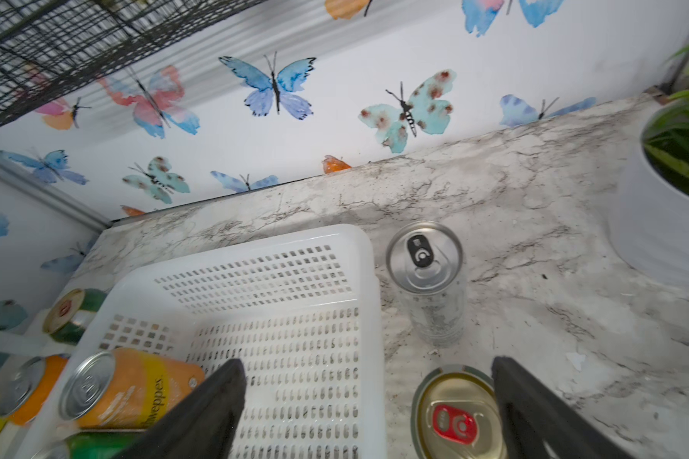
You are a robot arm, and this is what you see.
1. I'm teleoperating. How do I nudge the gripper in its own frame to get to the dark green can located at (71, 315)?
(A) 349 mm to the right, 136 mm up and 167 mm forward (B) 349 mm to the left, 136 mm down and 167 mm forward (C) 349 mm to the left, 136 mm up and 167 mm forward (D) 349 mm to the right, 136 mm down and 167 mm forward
B
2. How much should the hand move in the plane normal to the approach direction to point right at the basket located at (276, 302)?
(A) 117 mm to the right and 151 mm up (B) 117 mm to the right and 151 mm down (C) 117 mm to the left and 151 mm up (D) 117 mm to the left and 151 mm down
D
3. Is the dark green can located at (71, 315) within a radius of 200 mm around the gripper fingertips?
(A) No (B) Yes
A
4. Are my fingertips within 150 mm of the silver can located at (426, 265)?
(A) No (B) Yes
B
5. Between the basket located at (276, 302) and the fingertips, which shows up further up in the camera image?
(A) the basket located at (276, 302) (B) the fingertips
A
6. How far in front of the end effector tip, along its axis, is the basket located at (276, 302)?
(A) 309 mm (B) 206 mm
B
